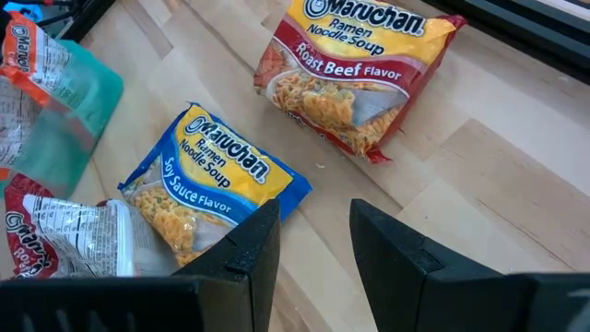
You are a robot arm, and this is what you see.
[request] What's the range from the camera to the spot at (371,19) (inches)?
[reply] 8.2 inches
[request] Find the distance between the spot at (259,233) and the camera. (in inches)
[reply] 3.0 inches
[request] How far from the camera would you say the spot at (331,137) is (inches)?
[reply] 8.7 inches
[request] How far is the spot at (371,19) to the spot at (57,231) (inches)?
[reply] 9.8 inches
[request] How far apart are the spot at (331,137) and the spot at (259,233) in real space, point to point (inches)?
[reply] 6.1 inches
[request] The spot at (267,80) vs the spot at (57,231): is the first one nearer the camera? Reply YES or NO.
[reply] NO
